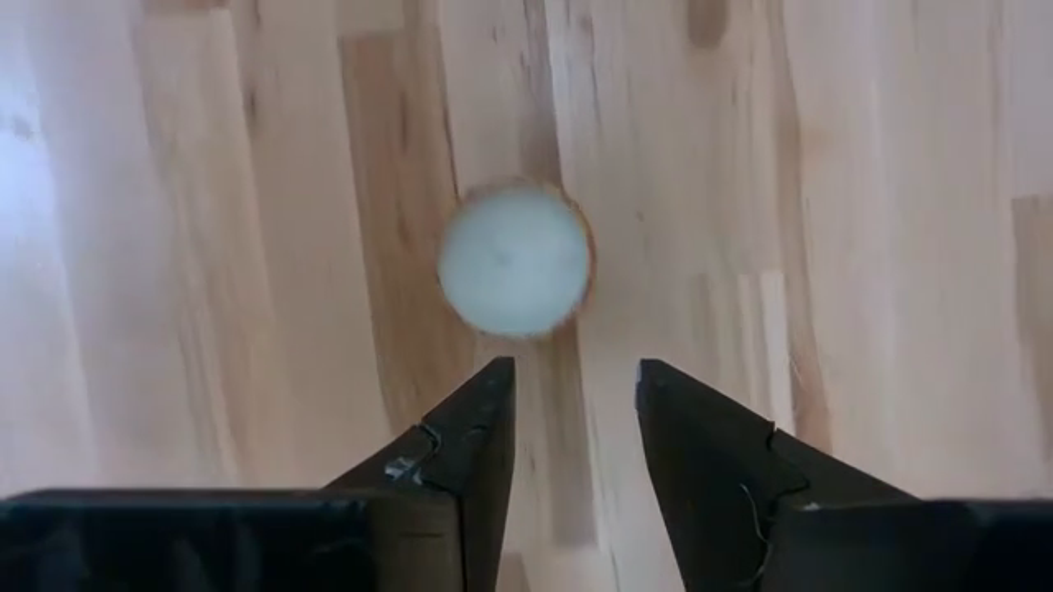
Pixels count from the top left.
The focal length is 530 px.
1. how wide would u say the small round candle is
Report lengths in cm. Roughly is fine.
~6 centimetres
